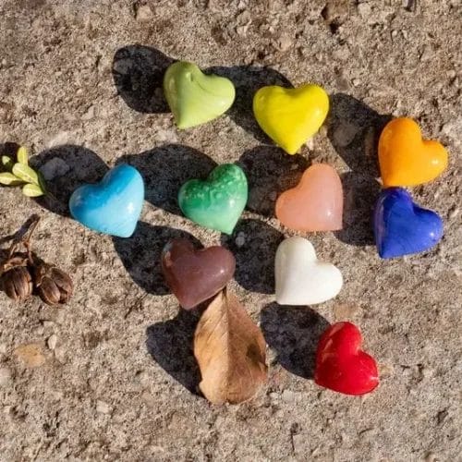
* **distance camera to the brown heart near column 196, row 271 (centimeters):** 34.3
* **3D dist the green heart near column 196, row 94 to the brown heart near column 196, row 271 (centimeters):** 4.8
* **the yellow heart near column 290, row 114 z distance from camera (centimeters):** 34.2
